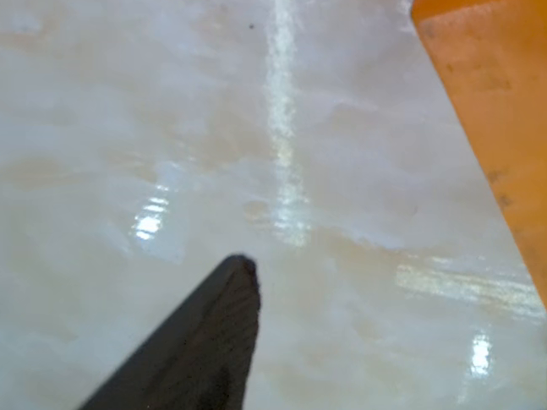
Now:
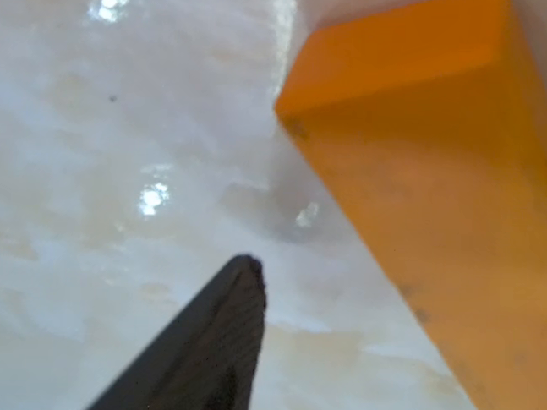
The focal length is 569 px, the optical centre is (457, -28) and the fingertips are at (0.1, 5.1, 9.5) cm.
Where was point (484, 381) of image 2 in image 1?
out of view
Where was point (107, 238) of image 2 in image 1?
[223, 159]
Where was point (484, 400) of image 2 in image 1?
out of view
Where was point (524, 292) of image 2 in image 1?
out of view
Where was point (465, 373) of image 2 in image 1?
[534, 257]
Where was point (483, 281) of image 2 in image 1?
out of view
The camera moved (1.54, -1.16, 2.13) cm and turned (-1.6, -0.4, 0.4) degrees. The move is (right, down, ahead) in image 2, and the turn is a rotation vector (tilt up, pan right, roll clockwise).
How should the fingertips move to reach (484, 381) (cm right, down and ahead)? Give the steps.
Same point in image 1: out of view, so can't triangulate
Estimated depth ≈ 9.1 cm
Right of the camera ≈ 0.4 cm
Down from the camera ≈ 6.1 cm
Offset = (right, down, depth) - fingertips = (0.4, 6.1, 9.1) - (0.1, 5.1, 9.5) = (0.3, 1.0, -0.4) cm
Between the fingers? yes
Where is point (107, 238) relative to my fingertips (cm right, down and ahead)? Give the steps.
Same point in image 1: (223, 159)
Lens distortion: small
Corrected for the turn = (223, 159) rotated by (1.6, 0.4, -0.4) degrees = (231, 143)
Disparity in x = 231 - 107 = 124 px
Pixels from centre = 231 - 457 = -226 px
Depth = (focal length · move right - pixels from centre · move ahead) / disparity = (569 · 1.54 - (-226) · 2.13) / 124 = (876.26 - (-481.38)) / 124 = 1357.64 / 124 = 10.9 cm
Right of the camera ≈ -6.7 cm
Down from the camera ≈ 4.8 cm
Offset = (right, down, depth) - fingertips = (-6.7, 4.8, 10.9) - (0.1, 5.1, 9.5) = (-6.8, -0.3, 1.4) cm
Between the fingers? no
